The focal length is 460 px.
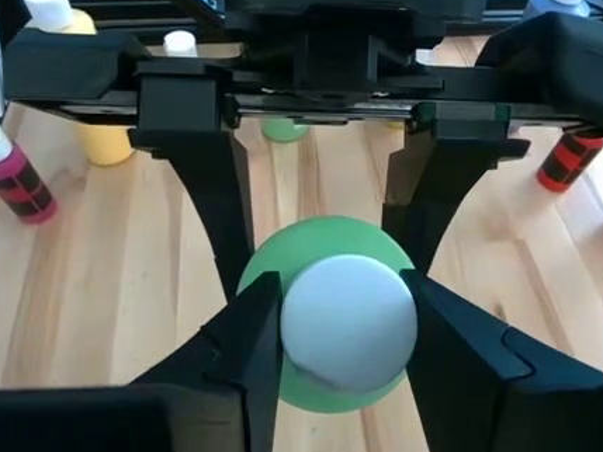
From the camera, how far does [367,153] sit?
1.503 feet

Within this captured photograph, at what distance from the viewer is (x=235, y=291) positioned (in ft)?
0.486

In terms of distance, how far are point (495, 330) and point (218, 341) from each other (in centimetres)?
4.4

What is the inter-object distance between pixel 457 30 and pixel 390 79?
50.4 centimetres

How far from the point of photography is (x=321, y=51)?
0.121 m

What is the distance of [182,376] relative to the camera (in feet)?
0.200

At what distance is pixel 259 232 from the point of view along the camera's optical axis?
0.404 meters

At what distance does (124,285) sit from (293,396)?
302 millimetres

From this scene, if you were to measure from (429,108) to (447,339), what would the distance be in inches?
3.29

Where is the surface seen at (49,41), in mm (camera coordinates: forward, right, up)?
(120, -67, 49)

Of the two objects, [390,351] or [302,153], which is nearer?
[390,351]

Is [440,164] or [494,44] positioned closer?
[440,164]

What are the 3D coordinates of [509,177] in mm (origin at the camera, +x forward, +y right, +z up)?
(448, 206, 48)

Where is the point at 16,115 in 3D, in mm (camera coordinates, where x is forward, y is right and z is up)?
(470, -295, 114)

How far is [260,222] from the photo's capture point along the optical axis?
0.410 meters

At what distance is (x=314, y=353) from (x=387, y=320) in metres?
0.016

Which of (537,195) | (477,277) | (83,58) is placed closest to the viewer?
(83,58)

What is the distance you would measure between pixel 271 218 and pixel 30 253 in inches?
8.10

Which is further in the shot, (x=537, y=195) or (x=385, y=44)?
(x=537, y=195)

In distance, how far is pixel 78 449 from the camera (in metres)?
0.037

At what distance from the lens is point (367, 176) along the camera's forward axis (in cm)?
44.3

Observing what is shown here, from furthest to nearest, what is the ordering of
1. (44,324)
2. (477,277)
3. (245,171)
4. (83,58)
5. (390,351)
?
(477,277), (44,324), (245,171), (83,58), (390,351)

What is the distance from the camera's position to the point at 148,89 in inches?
5.01
